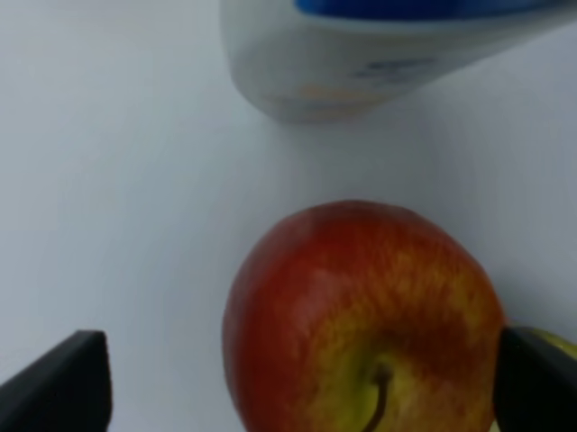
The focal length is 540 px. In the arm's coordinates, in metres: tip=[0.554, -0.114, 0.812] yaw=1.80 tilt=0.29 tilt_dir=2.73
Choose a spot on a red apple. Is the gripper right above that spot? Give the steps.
Red apple: at (360, 316)
Spot straight below the gripper: (304, 348)
Offset right in the picture ~ 0.013 m
Offset up in the picture ~ 0.006 m
Picture right, in the arm's axes = (cos(yaw), sin(yaw)) = (cos(1.80), sin(1.80)) = (-0.227, 0.974)
Picture up, in the arm's axes = (-sin(yaw), cos(yaw)) = (-0.974, -0.227)
Move = offset right * picture right + offset up * picture up = 0.013 * (-0.227, 0.974) + 0.006 * (-0.974, -0.227) = (-0.009, 0.011) m
Goal = tip + move = (0.554, -0.114) + (-0.009, 0.011) = (0.545, -0.103) m
Distance to move = sqrt((-0.009)**2 + 0.011**2) = 0.014 m
Lined up (within 0.02 m)? 0.014 < 0.02, so yes
